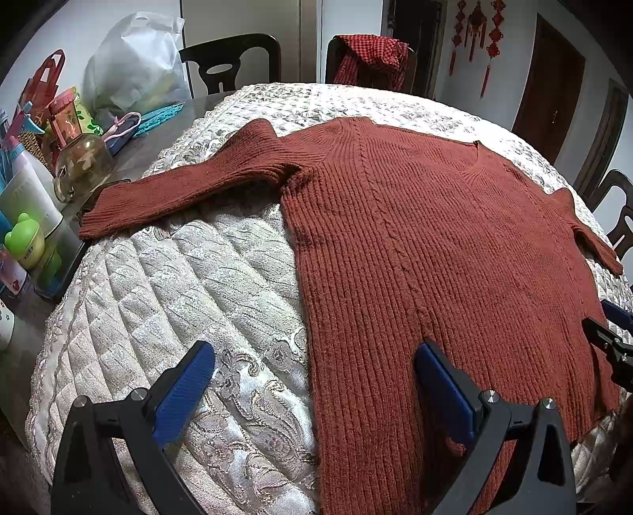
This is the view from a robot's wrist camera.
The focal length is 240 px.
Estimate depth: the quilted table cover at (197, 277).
138 mm
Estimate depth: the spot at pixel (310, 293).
125 mm
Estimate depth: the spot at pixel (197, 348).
96 mm
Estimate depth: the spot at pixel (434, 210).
170 mm
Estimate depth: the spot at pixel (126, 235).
160 mm
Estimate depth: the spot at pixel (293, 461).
82 mm
